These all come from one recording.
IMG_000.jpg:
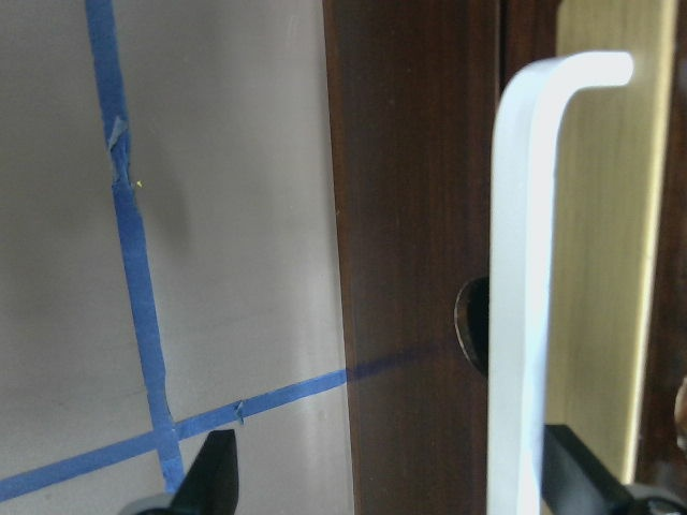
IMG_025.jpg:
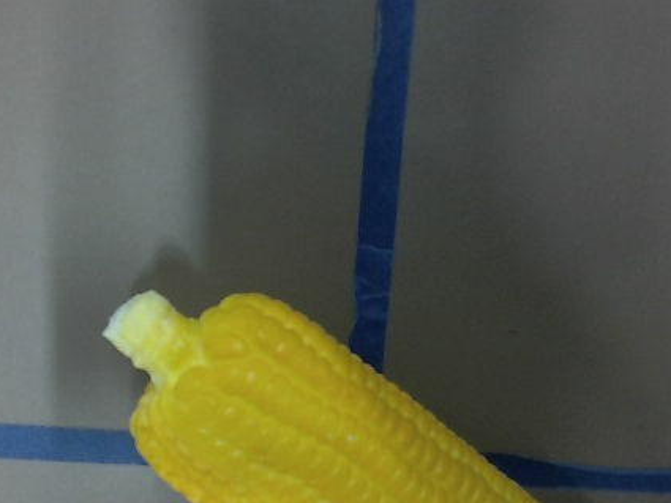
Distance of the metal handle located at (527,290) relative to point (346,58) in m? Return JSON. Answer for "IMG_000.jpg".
{"estimate_m": 0.157}
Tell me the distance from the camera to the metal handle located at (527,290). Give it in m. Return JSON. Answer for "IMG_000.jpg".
{"estimate_m": 0.116}
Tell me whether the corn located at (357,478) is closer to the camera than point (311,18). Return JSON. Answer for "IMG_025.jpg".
{"estimate": true}
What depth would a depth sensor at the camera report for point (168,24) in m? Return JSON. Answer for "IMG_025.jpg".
{"estimate_m": 0.194}
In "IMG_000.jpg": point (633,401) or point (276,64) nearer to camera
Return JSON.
{"estimate": "point (633,401)"}
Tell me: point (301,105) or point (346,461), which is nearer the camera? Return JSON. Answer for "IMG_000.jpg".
{"estimate": "point (301,105)"}
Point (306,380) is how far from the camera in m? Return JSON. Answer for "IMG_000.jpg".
{"estimate_m": 0.277}
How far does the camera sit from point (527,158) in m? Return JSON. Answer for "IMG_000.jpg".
{"estimate_m": 0.110}
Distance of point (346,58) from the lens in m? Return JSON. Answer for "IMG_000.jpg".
{"estimate_m": 0.230}
